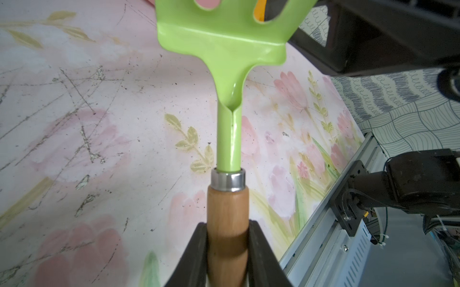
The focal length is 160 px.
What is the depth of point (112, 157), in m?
0.162
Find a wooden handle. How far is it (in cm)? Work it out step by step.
Position in the image: (227, 224)
Edge pixels: (208, 236), (247, 237)
Apparent size = √((247 - 208)² + (237 - 236)²) = 39 px
Physical size ≈ 1.7 cm
Distance from the camera = focal length · physical size / apparent size = 160 · 1.7 / 39 = 7.0 cm
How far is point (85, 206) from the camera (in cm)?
14.0
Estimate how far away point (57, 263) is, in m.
0.122
